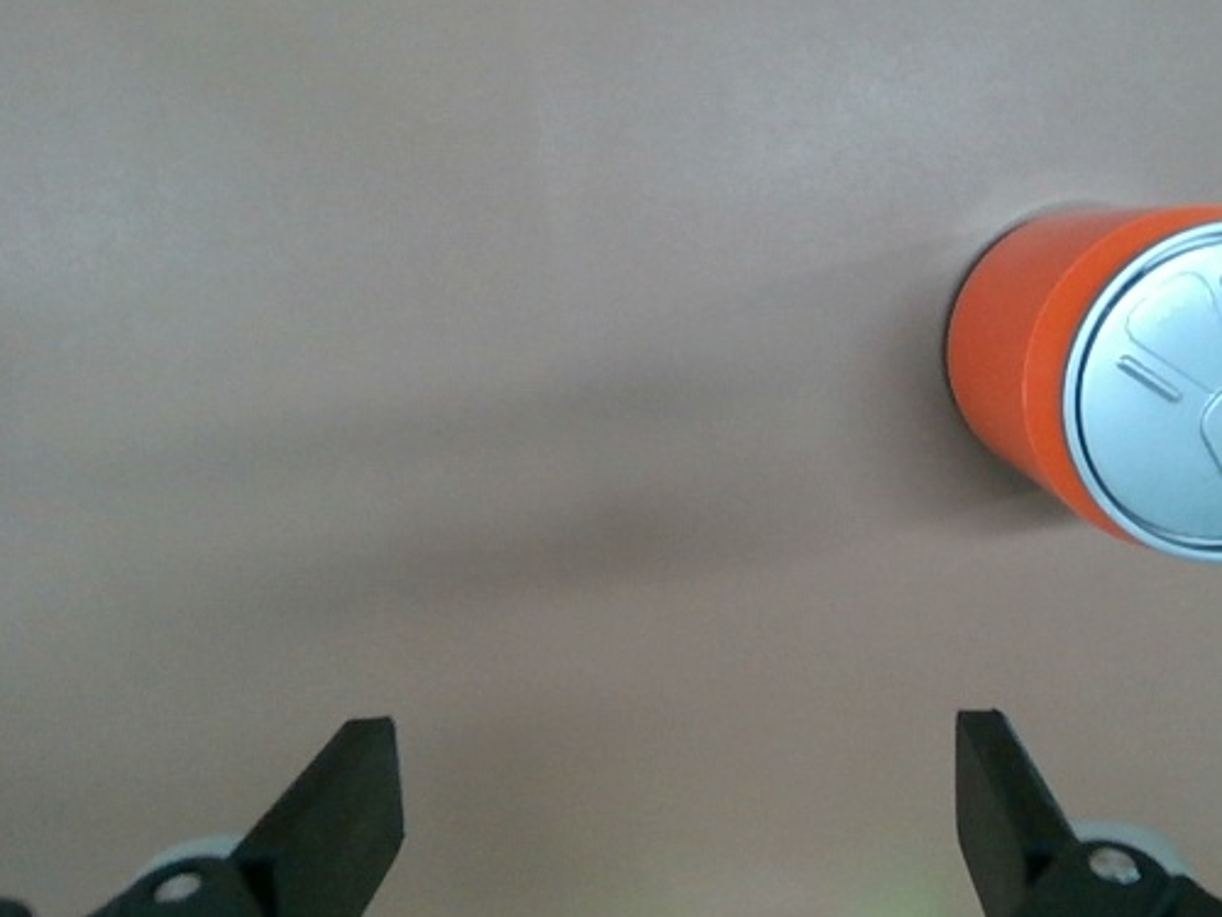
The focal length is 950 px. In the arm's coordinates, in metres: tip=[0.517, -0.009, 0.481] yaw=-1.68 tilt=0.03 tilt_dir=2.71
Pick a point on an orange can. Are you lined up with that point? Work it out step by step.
Orange can: pixel (1189, 368)
Going straight down, the gripper lands at: (726, 365)
Error right in the image ≈ 0.221 m
Error up in the image ≈ 0.023 m
Image right, in the arm's axes = (cos(yaw), sin(yaw)) = (cos(-1.68), sin(-1.68)) = (-0.109, -0.994)
Image up, in the arm's axes = (-sin(yaw), cos(yaw)) = (0.994, -0.109)
Move = error right × image right + error up × image up = 0.221 × (-0.109, -0.994) + 0.023 × (0.994, -0.109) = (-0.001, -0.222) m
Goal = tip + move = (0.517, -0.009) + (-0.001, -0.222) = (0.516, -0.231) m
Length of the move = √((-0.001)² + (-0.222)²) = 0.222 m
Lined up (within 0.02 m)? 0.222 ≥ 0.02, so no
